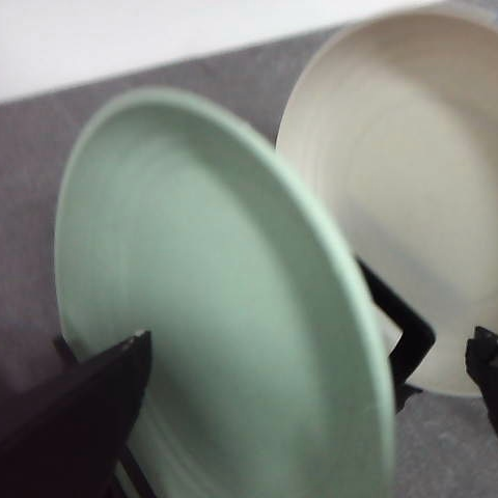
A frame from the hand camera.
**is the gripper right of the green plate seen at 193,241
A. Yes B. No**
A.

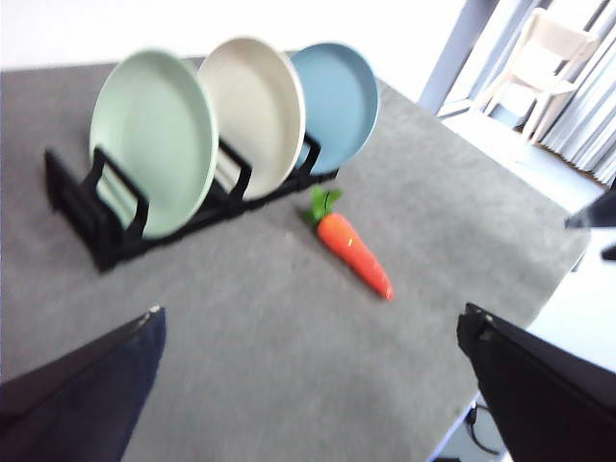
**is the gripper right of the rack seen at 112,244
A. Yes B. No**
A.

